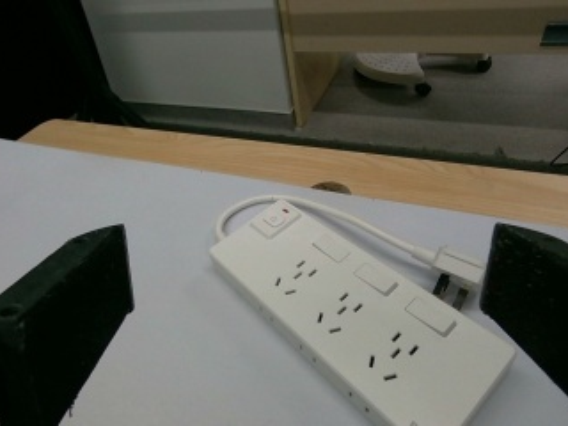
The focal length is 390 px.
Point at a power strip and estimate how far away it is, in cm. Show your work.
Pixel: (357, 311)
Edges: (319, 368), (387, 266)
Size in the image = √((387 − 319)² + (368 − 266)²) = 123 px
True size ≈ 8.8 cm
Depth = focal length × true size ÷ size in the image = 390 × 8.8 ÷ 123 = 27.9 cm
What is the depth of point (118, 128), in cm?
61.3
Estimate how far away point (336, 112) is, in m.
1.72
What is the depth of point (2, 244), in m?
0.41
